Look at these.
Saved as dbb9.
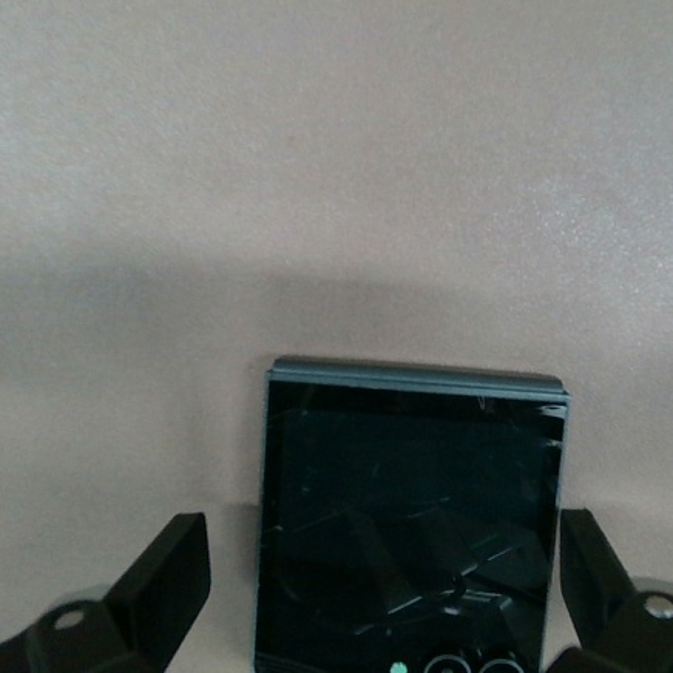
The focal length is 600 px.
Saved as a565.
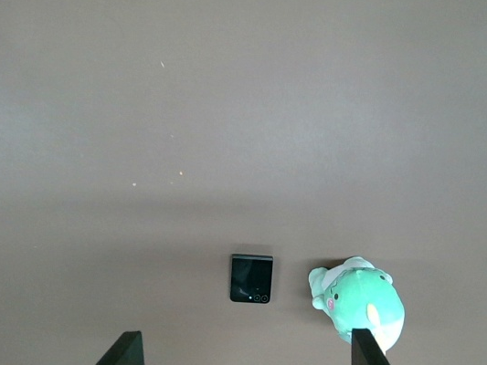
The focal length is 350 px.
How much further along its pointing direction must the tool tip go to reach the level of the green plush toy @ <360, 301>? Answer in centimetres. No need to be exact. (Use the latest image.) 27
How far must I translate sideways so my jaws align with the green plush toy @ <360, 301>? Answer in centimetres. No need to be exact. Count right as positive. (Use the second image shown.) 13
